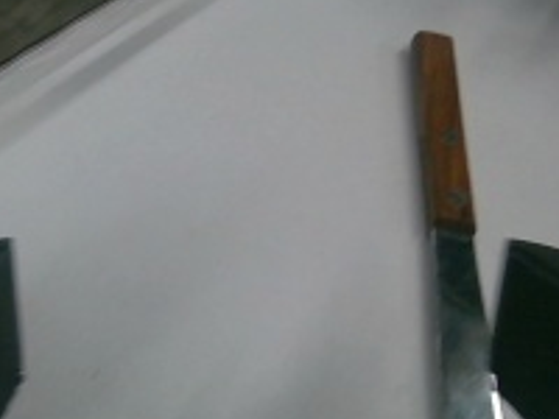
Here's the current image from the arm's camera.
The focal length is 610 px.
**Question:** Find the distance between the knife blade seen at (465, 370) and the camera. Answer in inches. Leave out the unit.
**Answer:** 6.3

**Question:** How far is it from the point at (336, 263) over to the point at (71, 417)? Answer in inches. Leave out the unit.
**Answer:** 3.4

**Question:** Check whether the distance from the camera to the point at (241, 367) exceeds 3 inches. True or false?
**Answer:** true

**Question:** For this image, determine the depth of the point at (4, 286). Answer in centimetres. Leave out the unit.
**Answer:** 8.4

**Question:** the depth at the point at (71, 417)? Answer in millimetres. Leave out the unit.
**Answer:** 137

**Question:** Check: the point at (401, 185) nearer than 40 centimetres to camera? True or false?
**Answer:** true

